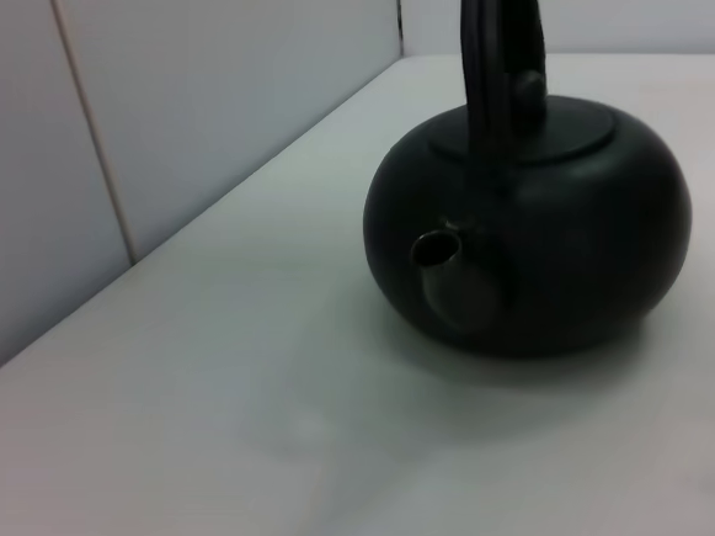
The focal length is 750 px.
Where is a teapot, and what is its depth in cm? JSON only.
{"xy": [555, 235], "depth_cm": 27.1}
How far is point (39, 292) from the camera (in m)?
0.39
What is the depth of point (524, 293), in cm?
27.7
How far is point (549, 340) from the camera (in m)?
0.29
